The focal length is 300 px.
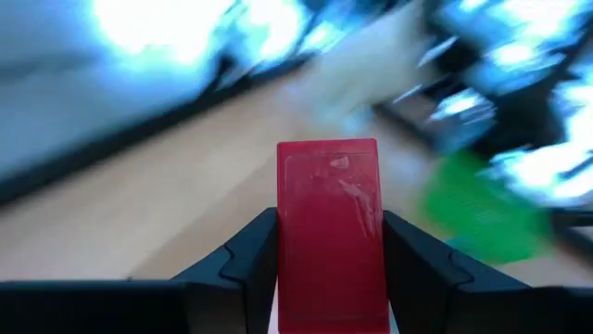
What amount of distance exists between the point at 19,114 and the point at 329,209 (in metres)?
0.357

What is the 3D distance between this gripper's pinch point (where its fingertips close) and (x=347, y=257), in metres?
0.021

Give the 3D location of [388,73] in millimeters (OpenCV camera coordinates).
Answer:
(111, -119, 371)

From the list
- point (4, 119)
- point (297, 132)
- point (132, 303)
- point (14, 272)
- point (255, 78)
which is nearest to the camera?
point (132, 303)

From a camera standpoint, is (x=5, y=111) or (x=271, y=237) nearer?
(x=271, y=237)

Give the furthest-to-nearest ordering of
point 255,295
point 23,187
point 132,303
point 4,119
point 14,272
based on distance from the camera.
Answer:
1. point 4,119
2. point 23,187
3. point 14,272
4. point 255,295
5. point 132,303

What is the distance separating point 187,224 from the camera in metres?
0.286

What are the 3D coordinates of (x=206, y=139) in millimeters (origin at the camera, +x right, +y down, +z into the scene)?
(-117, -38, 377)

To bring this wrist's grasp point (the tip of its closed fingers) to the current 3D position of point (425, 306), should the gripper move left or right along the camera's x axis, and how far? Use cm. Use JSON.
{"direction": "right", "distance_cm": 1.9}

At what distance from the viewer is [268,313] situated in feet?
0.263

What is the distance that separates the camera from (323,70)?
412mm

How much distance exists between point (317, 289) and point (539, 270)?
1.769 feet

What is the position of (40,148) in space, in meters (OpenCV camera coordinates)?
(-0.241, -0.020, 0.276)

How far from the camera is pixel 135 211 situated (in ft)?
0.899

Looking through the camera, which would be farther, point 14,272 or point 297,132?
point 297,132

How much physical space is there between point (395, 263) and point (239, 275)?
0.148ft

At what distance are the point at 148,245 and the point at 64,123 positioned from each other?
168mm

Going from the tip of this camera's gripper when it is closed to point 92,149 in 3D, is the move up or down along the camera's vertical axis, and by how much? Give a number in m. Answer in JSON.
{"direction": "up", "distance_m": 0.038}

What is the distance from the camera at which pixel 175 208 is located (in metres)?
0.293

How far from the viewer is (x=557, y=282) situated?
45.8cm

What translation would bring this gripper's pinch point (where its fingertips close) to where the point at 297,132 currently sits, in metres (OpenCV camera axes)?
(-0.012, -0.078, 0.358)

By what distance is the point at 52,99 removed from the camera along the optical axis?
328mm

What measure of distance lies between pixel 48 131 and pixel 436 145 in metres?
0.603

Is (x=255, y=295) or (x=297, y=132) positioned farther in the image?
(x=297, y=132)

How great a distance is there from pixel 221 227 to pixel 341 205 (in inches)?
9.00

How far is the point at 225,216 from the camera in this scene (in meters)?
0.309

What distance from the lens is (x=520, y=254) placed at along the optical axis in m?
0.362
